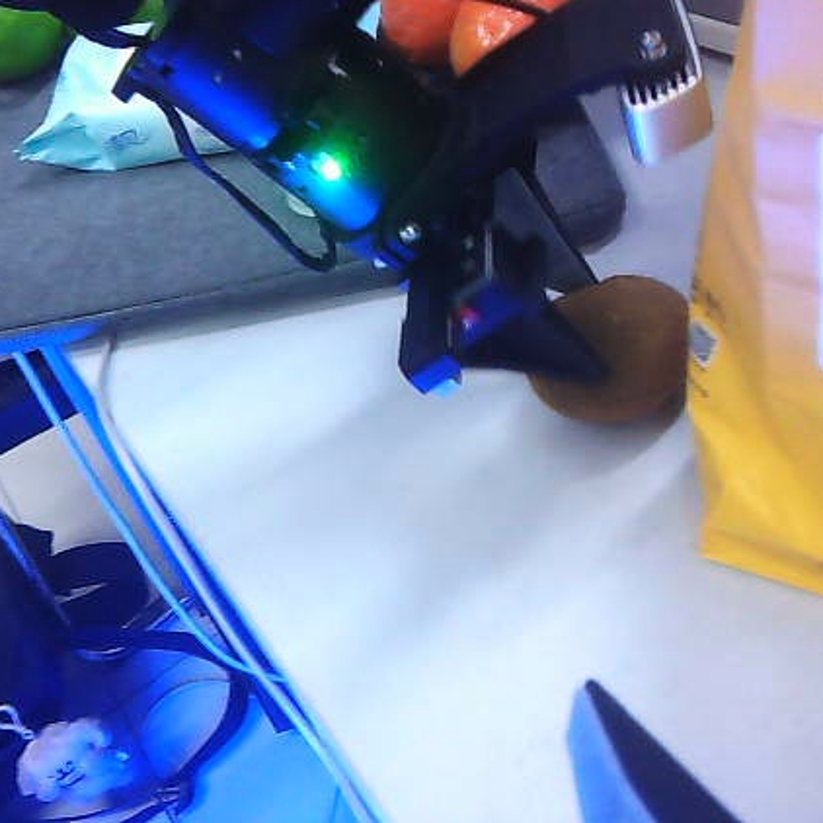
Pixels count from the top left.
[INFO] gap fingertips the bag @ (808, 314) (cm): 19.1
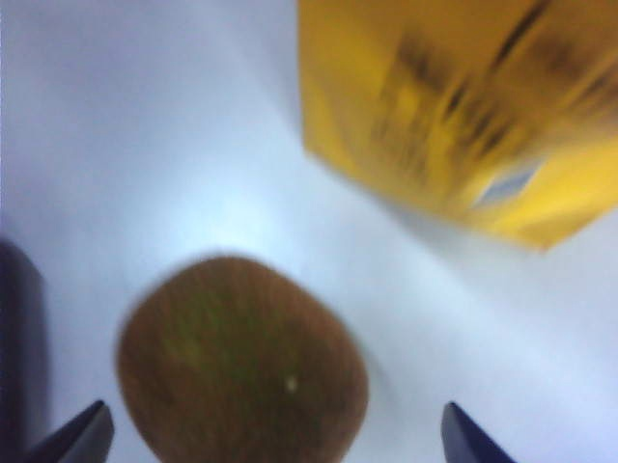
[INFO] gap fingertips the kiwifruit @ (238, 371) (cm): 1.7
